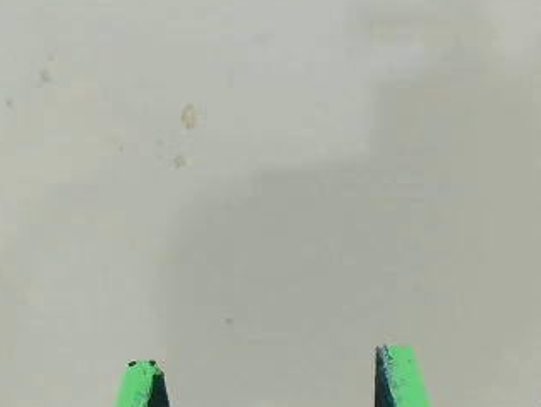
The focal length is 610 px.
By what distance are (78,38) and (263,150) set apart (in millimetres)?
106

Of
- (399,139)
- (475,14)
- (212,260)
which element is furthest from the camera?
(212,260)

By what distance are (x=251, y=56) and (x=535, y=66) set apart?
0.130 metres

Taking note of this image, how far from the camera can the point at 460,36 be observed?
26.1cm

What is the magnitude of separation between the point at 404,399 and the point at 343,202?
0.179 meters

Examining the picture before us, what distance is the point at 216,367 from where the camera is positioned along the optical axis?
0.329m

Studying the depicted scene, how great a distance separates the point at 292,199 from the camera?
11.58 inches

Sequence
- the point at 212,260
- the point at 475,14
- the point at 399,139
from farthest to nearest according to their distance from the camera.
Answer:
1. the point at 212,260
2. the point at 399,139
3. the point at 475,14

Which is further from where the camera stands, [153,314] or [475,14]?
[153,314]

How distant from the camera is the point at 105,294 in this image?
0.325 metres

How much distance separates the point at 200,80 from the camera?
0.926 ft

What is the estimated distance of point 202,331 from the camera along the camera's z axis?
323 millimetres

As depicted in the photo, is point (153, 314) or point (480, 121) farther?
point (153, 314)

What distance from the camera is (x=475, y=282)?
29.5 cm

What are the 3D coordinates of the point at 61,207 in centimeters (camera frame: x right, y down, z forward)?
(-11.0, 0.1, 31.2)

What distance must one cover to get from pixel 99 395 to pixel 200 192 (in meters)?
0.147

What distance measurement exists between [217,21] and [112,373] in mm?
206

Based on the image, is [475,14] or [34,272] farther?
[34,272]

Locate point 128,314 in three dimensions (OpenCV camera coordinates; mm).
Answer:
(-78, 60, 327)

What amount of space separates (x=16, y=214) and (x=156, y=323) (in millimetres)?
98

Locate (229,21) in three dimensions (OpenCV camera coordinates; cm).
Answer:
(-1.8, -8.3, 27.2)

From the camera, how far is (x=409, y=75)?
0.883ft

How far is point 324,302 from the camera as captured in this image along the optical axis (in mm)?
309
